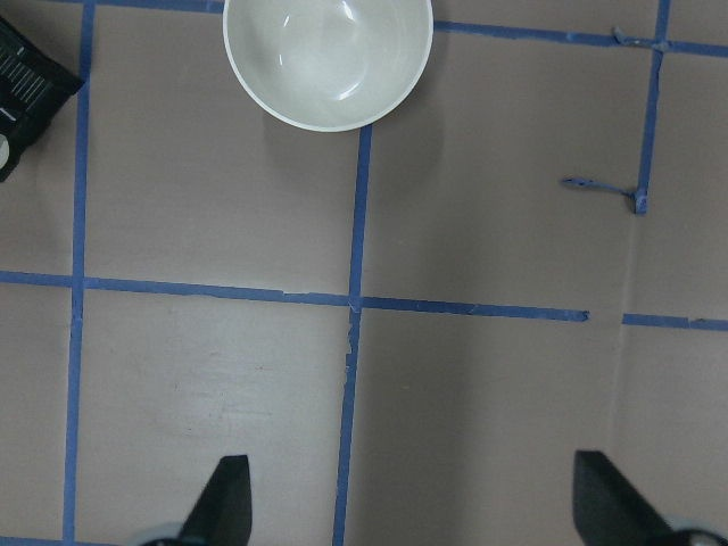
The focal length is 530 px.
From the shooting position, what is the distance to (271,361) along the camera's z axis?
1.521 ft

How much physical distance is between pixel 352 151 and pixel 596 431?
13.03 inches

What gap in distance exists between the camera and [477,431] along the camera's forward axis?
18.59 inches

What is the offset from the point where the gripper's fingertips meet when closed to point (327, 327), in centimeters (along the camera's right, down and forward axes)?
(-4.8, -1.2, 30.2)

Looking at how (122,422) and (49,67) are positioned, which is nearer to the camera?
(49,67)

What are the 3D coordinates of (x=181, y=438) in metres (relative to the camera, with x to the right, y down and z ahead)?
(-0.164, 0.145, 0.466)

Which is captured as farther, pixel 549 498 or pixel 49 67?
pixel 549 498

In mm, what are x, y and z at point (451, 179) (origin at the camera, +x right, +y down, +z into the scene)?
(73, -83, 456)

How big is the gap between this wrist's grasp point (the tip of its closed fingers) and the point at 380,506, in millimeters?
349

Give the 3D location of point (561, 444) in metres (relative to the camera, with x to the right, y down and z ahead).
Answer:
(0.175, 0.152, 0.475)

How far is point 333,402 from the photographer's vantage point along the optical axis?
467 mm

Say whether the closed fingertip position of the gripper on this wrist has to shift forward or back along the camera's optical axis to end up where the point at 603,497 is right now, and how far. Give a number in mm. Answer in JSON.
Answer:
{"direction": "back", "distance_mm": 35}

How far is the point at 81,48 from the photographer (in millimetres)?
441

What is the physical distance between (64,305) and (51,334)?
0.028 meters

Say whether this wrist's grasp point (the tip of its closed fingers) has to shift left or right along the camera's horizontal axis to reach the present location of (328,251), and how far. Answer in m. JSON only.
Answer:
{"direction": "left", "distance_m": 0.046}

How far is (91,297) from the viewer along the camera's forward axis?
45.6 cm

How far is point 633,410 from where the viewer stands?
1.555ft

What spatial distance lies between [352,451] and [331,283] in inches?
5.94

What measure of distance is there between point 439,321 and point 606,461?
0.328 m

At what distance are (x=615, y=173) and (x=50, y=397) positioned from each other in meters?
0.531

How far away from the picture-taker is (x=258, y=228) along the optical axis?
45.6cm

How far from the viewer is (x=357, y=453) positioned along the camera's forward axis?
1.546ft

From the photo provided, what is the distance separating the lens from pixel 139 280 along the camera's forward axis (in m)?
0.456

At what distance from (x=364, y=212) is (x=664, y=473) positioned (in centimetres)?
36.2
